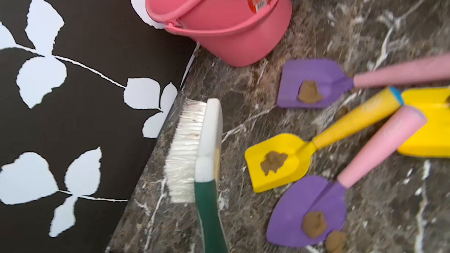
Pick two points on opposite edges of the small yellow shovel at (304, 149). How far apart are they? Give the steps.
True span: about 19.1 cm
Edges: (249, 173), (396, 110)
Span in pixels = sqrt((396 - 249)^2 + (173 - 110)^2) = 160 px
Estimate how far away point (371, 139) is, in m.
0.263
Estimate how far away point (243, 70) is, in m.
0.466
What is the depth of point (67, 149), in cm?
49.2
